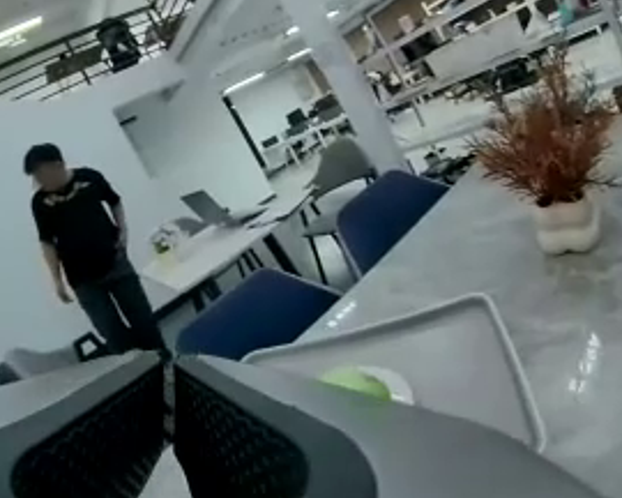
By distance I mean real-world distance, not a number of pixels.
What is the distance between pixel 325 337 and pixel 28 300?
248.8 centimetres

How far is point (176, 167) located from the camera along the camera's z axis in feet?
15.959

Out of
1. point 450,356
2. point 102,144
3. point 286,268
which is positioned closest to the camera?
point 450,356

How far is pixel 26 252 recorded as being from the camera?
197.3 cm

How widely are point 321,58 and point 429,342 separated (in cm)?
290.1

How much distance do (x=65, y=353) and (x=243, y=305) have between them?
1.174m

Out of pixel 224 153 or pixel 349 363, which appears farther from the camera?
pixel 224 153

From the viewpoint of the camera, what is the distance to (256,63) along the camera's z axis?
5730 mm

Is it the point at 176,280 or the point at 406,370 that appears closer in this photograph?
the point at 406,370

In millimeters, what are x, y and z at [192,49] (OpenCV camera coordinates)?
(-1412, -2663, 3951)

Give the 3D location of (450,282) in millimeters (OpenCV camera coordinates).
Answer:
(227, 56, 602)

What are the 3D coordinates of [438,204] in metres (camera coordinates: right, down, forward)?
(0.309, -0.100, 0.877)

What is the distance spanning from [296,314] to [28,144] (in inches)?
102.80

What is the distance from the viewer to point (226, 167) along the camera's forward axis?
5491 millimetres

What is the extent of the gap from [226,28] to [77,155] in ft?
8.503

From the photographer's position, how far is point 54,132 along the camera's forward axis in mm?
2128

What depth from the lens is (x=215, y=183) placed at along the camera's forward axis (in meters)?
5.310

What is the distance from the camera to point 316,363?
1.788 feet

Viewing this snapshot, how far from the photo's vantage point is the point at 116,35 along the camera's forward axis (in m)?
3.726

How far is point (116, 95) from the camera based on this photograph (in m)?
3.580

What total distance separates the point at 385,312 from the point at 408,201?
0.416 metres

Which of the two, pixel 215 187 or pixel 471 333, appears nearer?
pixel 471 333

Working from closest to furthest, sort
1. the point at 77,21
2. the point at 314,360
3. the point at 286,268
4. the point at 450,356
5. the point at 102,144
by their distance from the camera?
the point at 450,356, the point at 314,360, the point at 286,268, the point at 102,144, the point at 77,21
